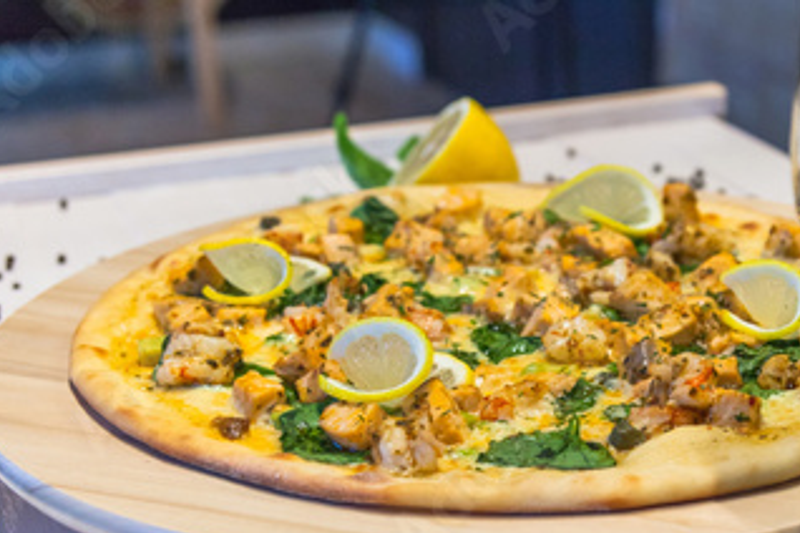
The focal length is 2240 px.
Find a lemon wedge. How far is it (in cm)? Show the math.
Position in the image: (461, 149)
Edges: (393, 174), (506, 139)
Size in the image = √((506 - 393)² + (174 - 139)²) = 118 px
Real size ≈ 5.7 cm
Distance from the camera = focal length × real size / size in the image = 2240 × 5.7 / 118 = 108.2 cm
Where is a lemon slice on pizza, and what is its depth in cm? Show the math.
Position in the image: (378, 360)
Edges: (320, 380), (431, 345)
Size in the image = √((431 - 320)² + (380 - 345)²) = 116 px
Real size ≈ 4.1 cm
Distance from the camera = focal length × real size / size in the image = 2240 × 4.1 / 116 = 79.2 cm
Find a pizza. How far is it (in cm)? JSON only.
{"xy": [524, 350], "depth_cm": 85.1}
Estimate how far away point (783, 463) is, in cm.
70.7
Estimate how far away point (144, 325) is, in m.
0.868
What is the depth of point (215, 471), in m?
0.726
